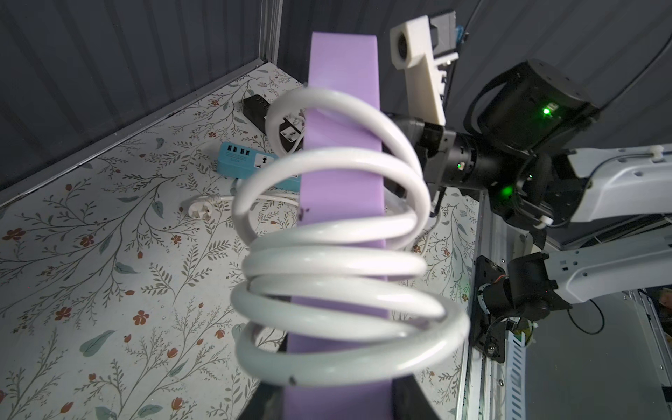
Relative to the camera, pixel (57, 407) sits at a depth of 0.250 m.
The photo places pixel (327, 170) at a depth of 0.084 m.
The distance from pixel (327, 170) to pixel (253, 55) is 0.739 m.
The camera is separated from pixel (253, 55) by 0.664 m.
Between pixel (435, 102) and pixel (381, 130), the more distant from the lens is pixel (435, 102).
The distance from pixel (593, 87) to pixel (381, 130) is 0.617 m.
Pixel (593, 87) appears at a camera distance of 0.442 m.
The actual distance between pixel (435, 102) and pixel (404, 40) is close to 0.057 m.
